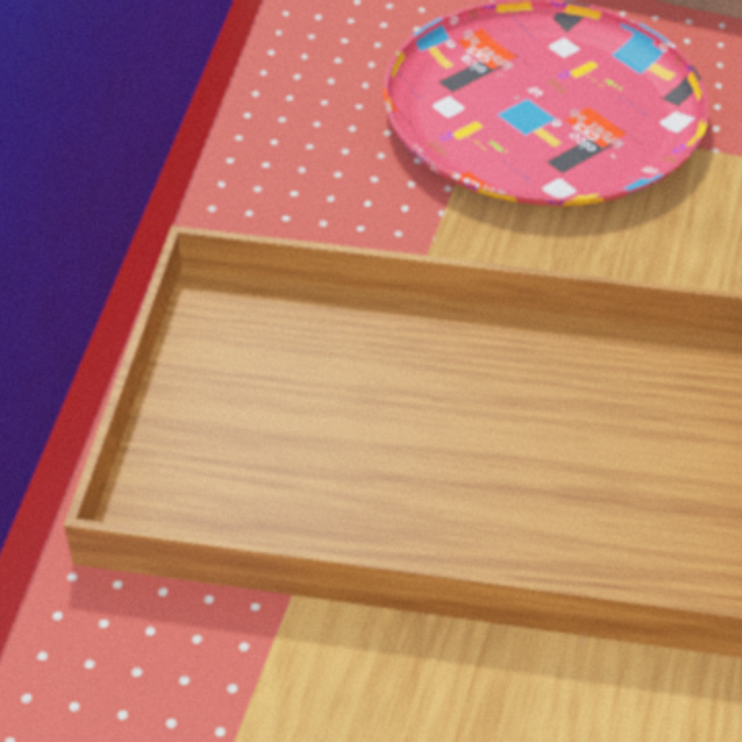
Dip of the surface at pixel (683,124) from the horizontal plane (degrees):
22
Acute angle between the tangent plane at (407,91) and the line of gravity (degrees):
68
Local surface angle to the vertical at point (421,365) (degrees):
90
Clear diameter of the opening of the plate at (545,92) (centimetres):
19
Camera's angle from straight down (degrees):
42
